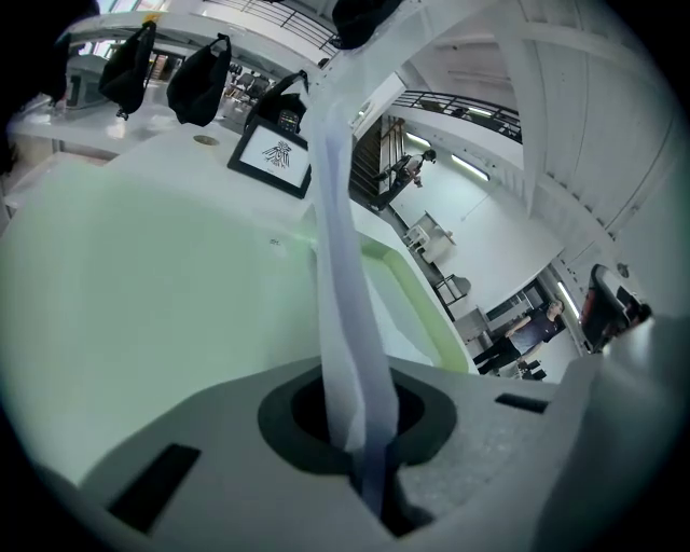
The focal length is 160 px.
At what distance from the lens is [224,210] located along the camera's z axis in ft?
0.526

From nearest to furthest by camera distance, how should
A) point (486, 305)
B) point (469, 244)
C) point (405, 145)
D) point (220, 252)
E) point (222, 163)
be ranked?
point (220, 252) < point (222, 163) < point (486, 305) < point (469, 244) < point (405, 145)

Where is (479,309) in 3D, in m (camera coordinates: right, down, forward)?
(1.945, 0.534, 1.981)

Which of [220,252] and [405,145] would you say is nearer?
[220,252]

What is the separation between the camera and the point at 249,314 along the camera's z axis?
118mm

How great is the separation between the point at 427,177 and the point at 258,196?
185.45 inches

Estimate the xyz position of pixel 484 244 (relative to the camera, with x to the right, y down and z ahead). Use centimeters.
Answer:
(277.7, -59.8, 268.5)

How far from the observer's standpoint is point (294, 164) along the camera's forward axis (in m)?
0.272

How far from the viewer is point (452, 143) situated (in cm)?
275.8

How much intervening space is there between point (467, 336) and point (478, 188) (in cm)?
314.2

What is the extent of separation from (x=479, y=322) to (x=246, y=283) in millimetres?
2814

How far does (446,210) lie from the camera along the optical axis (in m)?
3.269

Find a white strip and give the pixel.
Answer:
(346, 302)

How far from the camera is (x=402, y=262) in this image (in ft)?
0.987

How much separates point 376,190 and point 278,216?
3.746 metres

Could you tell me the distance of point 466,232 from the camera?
2.959 metres

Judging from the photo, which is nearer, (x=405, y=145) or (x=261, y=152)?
(x=261, y=152)

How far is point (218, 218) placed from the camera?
14.8 centimetres
